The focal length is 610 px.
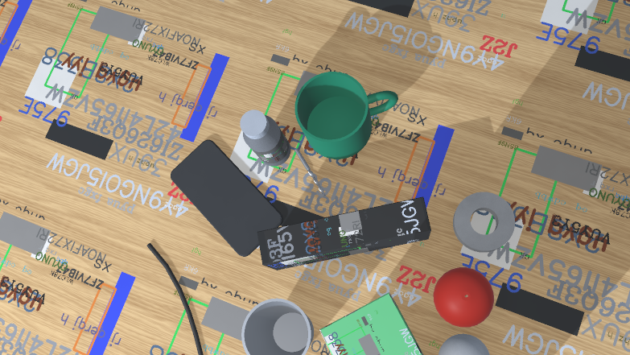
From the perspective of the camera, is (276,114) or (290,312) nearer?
(290,312)

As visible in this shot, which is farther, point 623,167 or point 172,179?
point 172,179

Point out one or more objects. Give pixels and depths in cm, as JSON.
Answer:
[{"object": "phone", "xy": [225, 197], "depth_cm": 77.8}, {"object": "cup", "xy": [277, 334], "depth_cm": 73.5}, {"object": "mug", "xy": [338, 113], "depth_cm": 78.5}]

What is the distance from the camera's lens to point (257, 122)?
0.678m

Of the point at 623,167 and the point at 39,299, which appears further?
the point at 39,299

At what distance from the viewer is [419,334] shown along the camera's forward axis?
71.6cm

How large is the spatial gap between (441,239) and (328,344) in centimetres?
33.3

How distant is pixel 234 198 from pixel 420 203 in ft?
0.793

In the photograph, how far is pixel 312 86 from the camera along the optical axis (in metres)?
0.735

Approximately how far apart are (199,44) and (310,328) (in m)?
0.421

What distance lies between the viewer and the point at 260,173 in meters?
0.787

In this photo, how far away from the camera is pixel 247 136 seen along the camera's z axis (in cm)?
69.0

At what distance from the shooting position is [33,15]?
0.887 metres

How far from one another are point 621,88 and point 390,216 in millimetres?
337

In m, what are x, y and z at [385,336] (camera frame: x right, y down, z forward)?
(0.050, 0.112, 0.434)

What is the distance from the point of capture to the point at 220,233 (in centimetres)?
77.0

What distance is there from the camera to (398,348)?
43.1cm

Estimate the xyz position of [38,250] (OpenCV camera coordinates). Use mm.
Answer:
(-361, 96, 807)
